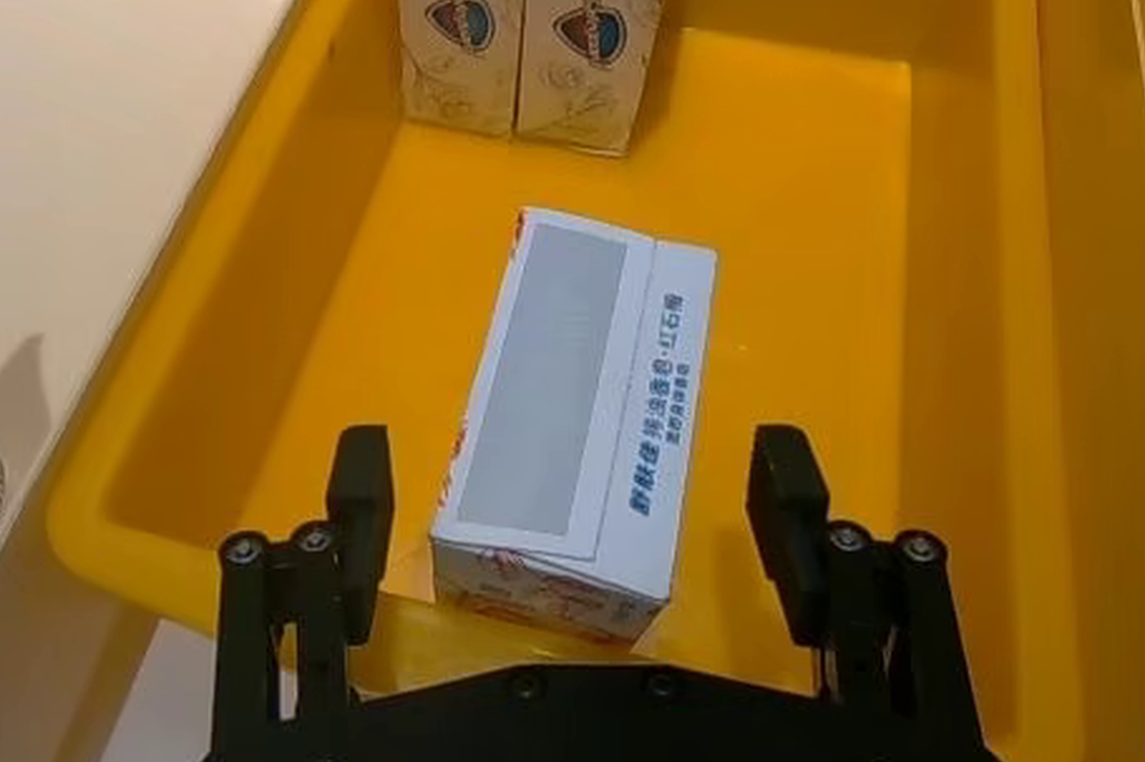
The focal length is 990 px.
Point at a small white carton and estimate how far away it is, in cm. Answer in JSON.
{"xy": [554, 526], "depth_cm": 14.2}
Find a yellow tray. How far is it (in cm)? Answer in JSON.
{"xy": [841, 119], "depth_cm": 31.6}
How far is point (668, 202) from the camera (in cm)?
30.0
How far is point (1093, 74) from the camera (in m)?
0.197
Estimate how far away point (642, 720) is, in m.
0.118
